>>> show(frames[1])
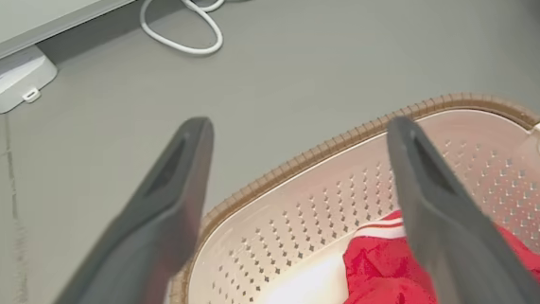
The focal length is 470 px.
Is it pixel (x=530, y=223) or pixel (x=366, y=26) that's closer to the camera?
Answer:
pixel (x=530, y=223)
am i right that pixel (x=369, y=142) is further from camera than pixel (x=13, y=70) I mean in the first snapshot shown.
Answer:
no
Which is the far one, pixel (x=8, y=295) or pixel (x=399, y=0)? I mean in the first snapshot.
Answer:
pixel (x=399, y=0)
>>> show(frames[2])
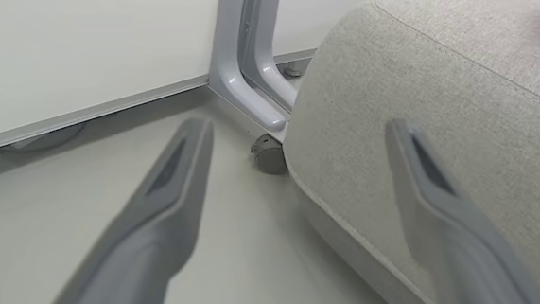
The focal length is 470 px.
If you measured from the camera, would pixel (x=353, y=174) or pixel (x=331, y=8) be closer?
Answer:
pixel (x=353, y=174)
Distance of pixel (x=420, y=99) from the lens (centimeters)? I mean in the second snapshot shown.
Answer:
38.5cm
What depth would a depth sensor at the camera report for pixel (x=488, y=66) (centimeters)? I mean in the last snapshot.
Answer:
35.7cm
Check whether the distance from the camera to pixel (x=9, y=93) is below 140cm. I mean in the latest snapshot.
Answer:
yes
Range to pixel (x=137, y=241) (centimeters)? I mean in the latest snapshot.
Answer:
7.6cm
